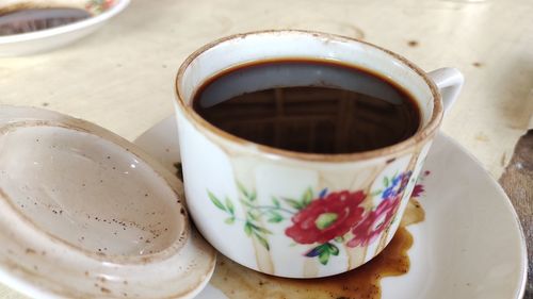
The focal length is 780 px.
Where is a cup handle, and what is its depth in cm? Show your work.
Pixel: (448, 84)
Endpoints: (445, 67), (449, 109)
Size in the image = √((449 − 445)² + (109 − 67)²) = 42 px
Real size ≈ 1.5 cm
Distance from the camera = focal length × real size / size in the image = 780 × 1.5 / 42 = 27.9 cm
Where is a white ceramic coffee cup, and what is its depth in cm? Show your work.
Pixel: (299, 184)
Endpoints: (188, 199), (454, 99)
Size in the image = √((454 − 188)² + (199 − 99)²) = 284 px
Real size ≈ 8.4 cm
Distance from the camera = focal length × real size / size in the image = 780 × 8.4 / 284 = 23.1 cm
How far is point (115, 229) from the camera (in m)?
0.25
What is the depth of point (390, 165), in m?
0.22
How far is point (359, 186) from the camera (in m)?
0.22
